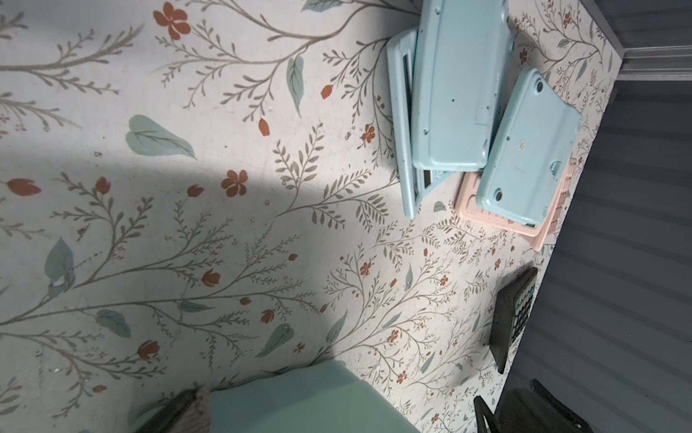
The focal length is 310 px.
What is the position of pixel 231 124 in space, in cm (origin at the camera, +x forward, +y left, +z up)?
(18.3, 6.6, 5.0)

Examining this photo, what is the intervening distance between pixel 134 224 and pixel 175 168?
0.116 feet

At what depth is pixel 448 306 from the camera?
0.402 meters

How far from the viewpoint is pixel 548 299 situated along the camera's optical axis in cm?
65.8

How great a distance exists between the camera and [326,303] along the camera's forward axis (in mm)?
270

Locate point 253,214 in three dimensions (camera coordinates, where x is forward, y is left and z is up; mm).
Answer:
(206, 61, 1)

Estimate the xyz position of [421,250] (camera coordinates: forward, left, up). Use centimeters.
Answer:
(33.0, -8.0, -3.4)

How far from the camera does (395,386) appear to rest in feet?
1.248

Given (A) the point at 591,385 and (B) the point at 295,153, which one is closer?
(B) the point at 295,153

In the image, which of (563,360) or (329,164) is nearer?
(329,164)

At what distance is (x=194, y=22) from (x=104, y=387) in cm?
19.7

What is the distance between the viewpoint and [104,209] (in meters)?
0.159

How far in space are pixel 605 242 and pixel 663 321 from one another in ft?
0.477

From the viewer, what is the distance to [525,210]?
31.5 cm

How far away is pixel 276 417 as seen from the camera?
0.205 metres

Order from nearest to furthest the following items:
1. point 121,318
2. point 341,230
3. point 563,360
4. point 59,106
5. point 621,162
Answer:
1. point 59,106
2. point 121,318
3. point 341,230
4. point 621,162
5. point 563,360

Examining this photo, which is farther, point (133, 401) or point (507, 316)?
point (507, 316)

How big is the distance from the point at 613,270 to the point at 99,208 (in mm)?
757

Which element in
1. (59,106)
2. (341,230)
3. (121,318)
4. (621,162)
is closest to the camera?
(59,106)

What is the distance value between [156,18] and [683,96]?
29.46 inches

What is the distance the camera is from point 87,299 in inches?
6.50

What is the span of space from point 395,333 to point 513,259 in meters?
0.252

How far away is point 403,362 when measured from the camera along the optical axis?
37.6 centimetres
